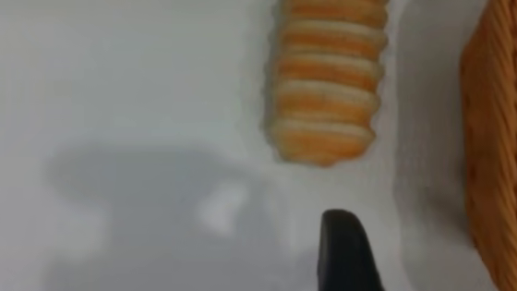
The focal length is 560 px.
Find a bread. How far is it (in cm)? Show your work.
Location: (328, 68)
Edge pixels: (279, 34), (384, 46)
Size in pixels = sqrt((384 - 279)^2 + (46 - 34)^2) = 106 px
Real size: about 6.0 cm
Depth = focal length * real size / size in pixels = 560 * 6.0 / 106 = 31.7 cm
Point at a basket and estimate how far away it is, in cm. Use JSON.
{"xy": [494, 54], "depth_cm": 26.8}
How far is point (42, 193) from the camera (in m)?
0.31
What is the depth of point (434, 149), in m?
0.35
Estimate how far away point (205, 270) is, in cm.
31.9
